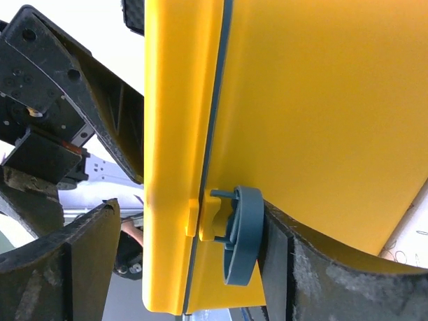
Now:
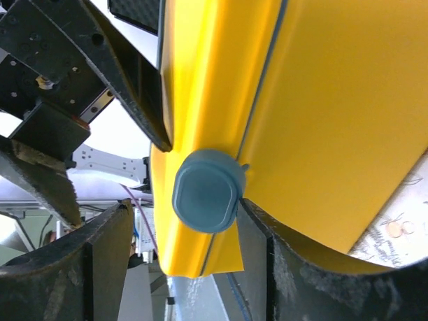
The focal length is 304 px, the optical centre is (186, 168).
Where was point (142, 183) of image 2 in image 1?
hidden
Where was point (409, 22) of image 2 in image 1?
[371, 46]
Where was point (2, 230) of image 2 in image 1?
[26, 237]
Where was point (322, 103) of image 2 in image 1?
[284, 131]
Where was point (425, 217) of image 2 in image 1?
[418, 247]
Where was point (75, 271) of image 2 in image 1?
on the gripper
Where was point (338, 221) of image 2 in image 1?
hidden
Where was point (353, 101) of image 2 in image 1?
[319, 127]
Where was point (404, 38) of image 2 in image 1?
[368, 61]
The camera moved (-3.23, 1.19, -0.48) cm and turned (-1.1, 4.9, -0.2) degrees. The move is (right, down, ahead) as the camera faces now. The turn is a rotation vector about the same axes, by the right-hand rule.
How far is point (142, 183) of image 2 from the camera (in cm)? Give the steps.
Match in image 1: hidden, so can't triangulate
Depth by eye ≈ 71.6 cm
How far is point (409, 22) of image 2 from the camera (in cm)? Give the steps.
Match in image 1: (371, 46)
Lens distortion: small
Without the rotation = (371, 46) rotated by (1.1, -4.9, 0.2) degrees = (339, 46)
Parallax in x = 339 − 409 = -70 px
Pixels from centre = 339 − 186 = 153 px
Depth = (focal length × move right − pixels from centre × move ahead) / parallax = (304 × (-3.23) − 153 × (-0.48)) / (-70) = (-981.92 − (-73.44)) / (-70) = -908.48 / (-70) = 13.0 cm
